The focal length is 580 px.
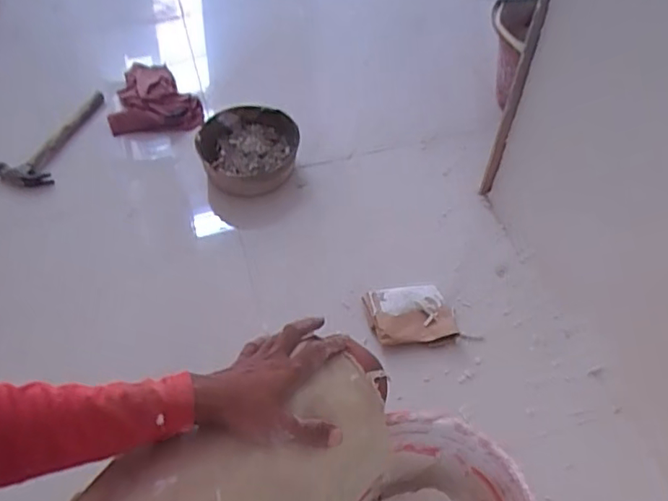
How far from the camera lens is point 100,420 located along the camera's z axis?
0.47m

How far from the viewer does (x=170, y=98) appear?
1201mm

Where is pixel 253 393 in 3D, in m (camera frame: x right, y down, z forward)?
(-0.071, 0.126, 0.511)

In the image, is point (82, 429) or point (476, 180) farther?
point (476, 180)

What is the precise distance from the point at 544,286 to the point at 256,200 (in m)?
0.53

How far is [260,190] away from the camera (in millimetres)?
1093

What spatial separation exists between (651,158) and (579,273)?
21.3cm

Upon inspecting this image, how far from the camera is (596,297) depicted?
3.008 ft

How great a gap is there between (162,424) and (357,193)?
741mm

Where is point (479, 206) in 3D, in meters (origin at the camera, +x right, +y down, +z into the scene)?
(0.269, -0.082, 1.061)

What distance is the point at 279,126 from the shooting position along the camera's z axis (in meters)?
1.12

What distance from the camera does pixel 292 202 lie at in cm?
113.2

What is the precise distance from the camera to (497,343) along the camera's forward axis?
0.89m

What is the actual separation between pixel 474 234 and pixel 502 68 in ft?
1.33

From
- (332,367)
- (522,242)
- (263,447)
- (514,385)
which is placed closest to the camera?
(263,447)

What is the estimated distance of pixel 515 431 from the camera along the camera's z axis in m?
0.81

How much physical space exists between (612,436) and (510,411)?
0.442 feet

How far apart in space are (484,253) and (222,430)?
2.153ft

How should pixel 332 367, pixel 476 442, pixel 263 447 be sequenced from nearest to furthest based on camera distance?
pixel 263 447 → pixel 332 367 → pixel 476 442

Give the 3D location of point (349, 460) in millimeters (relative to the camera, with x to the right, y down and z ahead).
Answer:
(15, 199, 549)

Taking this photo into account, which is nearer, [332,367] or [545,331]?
[332,367]

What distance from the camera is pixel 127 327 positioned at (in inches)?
62.98

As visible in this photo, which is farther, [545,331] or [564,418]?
[545,331]
